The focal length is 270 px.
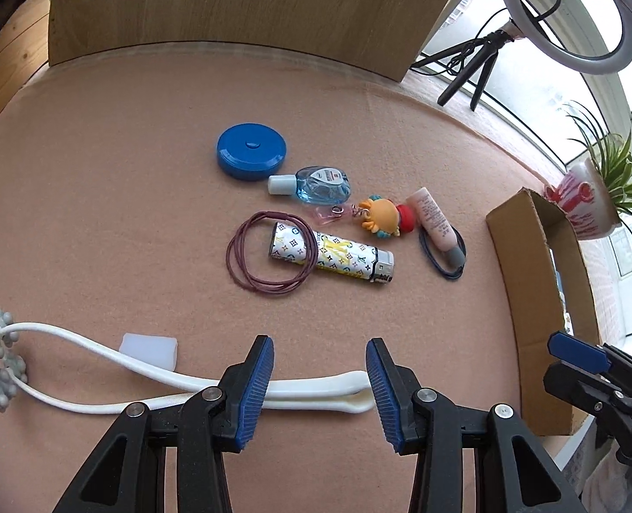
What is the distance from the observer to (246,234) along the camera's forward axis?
0.158 m

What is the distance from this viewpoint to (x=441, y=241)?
19.6cm

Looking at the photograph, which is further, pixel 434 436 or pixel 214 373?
pixel 214 373

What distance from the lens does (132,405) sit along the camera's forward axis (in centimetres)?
6.1

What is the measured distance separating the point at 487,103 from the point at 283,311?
0.669 metres

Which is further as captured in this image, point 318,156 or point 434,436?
point 318,156

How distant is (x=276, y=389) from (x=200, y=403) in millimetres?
61

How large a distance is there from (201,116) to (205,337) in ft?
0.563

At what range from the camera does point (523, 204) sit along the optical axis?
8.06 inches

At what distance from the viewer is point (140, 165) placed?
0.151 meters

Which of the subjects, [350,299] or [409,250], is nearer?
[350,299]

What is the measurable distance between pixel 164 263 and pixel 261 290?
59 mm

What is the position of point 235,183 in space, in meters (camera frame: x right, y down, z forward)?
(-0.054, -0.050, 0.170)

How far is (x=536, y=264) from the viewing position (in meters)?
0.189

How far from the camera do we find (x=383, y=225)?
0.180 metres

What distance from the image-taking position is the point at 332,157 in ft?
0.683

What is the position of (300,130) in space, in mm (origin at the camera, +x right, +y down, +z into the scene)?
(-13, -107, 209)
